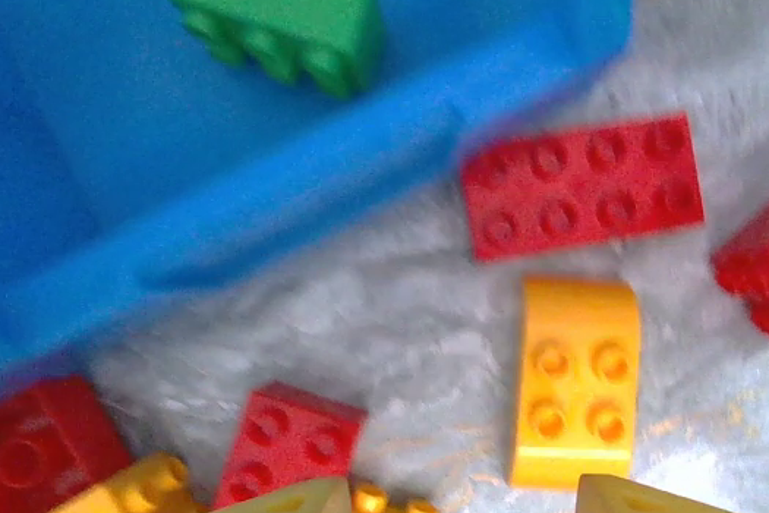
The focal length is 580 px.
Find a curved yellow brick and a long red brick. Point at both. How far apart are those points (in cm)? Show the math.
Curved yellow brick: pixel (571, 380), depth ≈ 15.5 cm
Long red brick: pixel (582, 188), depth ≈ 15.5 cm
Difference across the image ≈ 5.2 cm
Depth difference = 15.5 - 15.5 = 0.0 cm
Straight-line distance = sqrt(difference across the image^2 + depth difference^2) = sqrt(5.2^2 + 0.0^2) = 5.2 cm
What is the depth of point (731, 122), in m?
0.175
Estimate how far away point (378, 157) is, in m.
0.120
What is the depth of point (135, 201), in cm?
16.9
